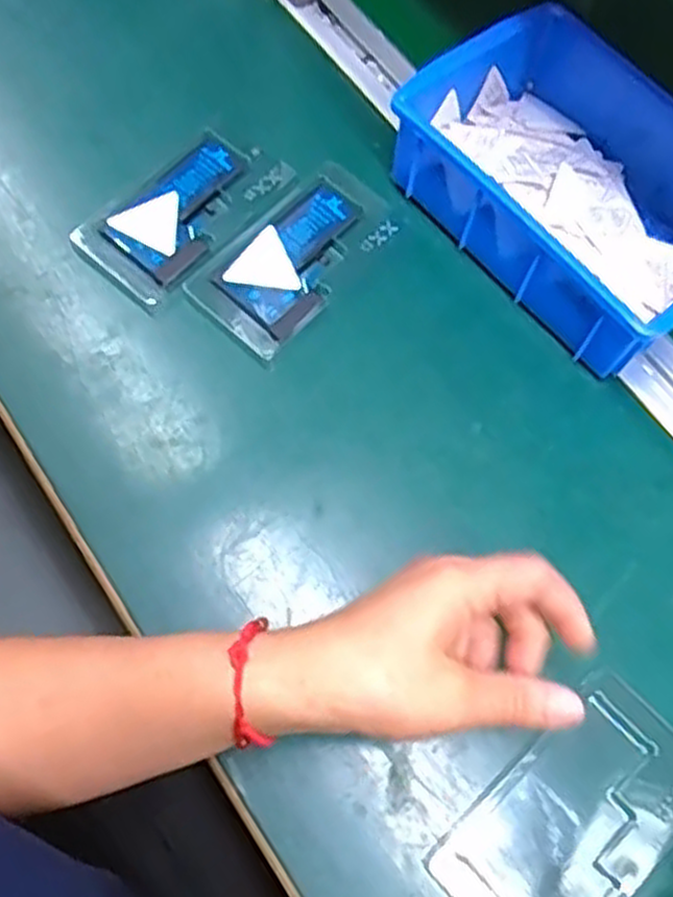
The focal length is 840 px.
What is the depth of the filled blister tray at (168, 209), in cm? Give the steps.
Edges: (108, 278), (257, 149)
Actual size ~ 12.0 cm
Size in the image = sqrt((257 - 108)**2 + (278 - 149)**2) = 197 px
Distance = focal length * actual size / size in the image = 840 * 12.0 / 197 = 51.2 cm
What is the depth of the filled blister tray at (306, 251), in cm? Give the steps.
Edges: (222, 328), (370, 190)
Actual size ~ 12.0 cm
Size in the image = sqrt((370 - 222)**2 + (328 - 190)**2) = 202 px
Distance = focal length * actual size / size in the image = 840 * 12.0 / 202 = 49.9 cm
